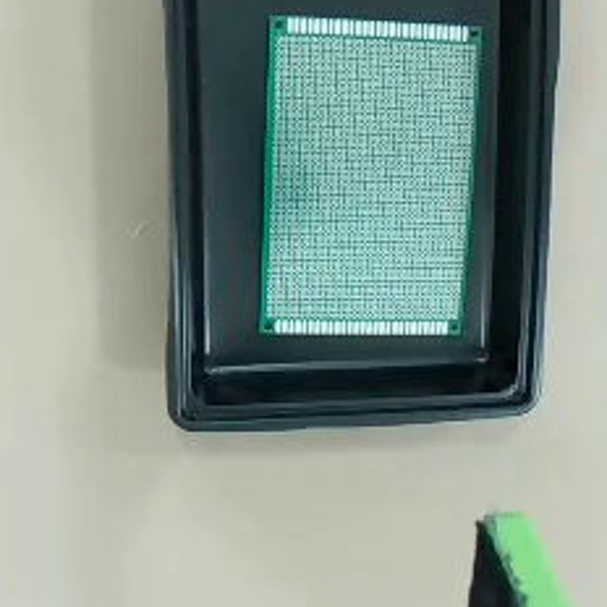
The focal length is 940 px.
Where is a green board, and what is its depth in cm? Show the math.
Location: (370, 145)
Opposite edges: (364, 334), (375, 23)
Span in the image = √((375 - 364)² + (334 - 23)²) = 311 px
True span ≈ 11.8 cm
Depth = focal length · true span / span in the image = 940 · 11.8 / 311 = 35.7 cm
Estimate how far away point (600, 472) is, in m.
0.383
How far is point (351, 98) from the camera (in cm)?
34.2
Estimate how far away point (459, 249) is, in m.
0.356
